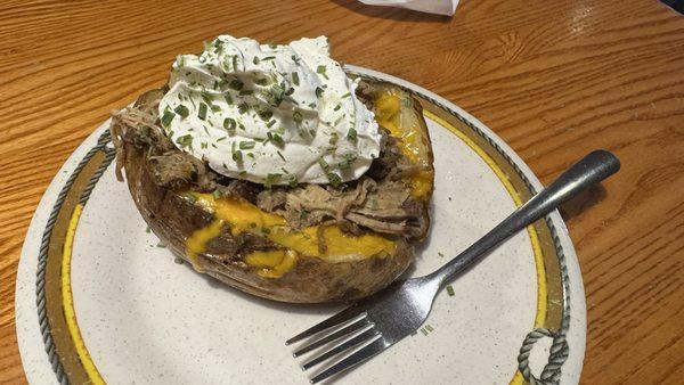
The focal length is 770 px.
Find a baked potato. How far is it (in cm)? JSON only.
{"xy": [286, 215], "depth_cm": 30.3}
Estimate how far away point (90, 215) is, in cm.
33.8
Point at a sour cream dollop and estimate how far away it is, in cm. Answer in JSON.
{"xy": [270, 113], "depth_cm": 30.4}
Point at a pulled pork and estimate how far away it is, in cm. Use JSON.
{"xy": [293, 204], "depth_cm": 30.4}
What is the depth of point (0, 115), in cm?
40.3
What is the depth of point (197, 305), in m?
0.32
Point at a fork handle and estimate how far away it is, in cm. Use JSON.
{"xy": [536, 210], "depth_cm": 36.0}
